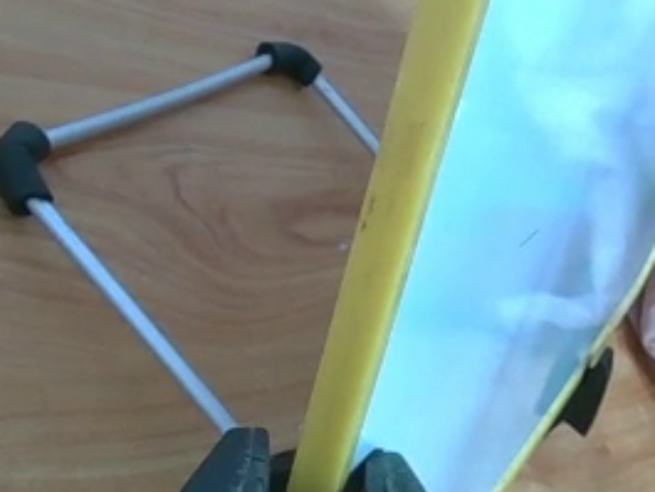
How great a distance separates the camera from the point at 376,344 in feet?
0.39

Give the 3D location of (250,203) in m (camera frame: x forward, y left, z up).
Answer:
(0.323, 0.023, 0.012)

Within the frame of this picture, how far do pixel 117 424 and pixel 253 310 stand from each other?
0.217ft

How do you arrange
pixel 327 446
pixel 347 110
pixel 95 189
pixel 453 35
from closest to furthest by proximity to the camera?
pixel 453 35
pixel 327 446
pixel 95 189
pixel 347 110

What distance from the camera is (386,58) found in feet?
1.45

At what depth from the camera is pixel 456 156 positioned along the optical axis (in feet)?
0.39

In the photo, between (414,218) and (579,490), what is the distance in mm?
296

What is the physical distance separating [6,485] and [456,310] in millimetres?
113

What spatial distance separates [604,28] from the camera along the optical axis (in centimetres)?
16.4

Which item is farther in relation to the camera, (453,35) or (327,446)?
(327,446)

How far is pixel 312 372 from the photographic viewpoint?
305mm

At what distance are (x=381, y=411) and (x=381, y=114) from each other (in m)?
0.29

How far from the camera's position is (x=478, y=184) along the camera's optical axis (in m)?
0.13

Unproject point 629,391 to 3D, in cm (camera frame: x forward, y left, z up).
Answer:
(45.6, -13.0, -6.3)

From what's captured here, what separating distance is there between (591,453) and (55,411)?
0.24m

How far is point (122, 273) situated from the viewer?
27.0cm

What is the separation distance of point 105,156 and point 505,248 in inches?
6.05

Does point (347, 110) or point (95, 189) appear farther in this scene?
point (347, 110)

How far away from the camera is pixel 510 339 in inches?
7.97

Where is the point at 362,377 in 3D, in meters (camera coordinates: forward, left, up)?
(0.121, -0.004, -0.015)

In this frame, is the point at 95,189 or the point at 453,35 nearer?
the point at 453,35

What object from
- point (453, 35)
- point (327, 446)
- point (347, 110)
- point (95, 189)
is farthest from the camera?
point (347, 110)

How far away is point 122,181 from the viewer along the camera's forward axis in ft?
0.94
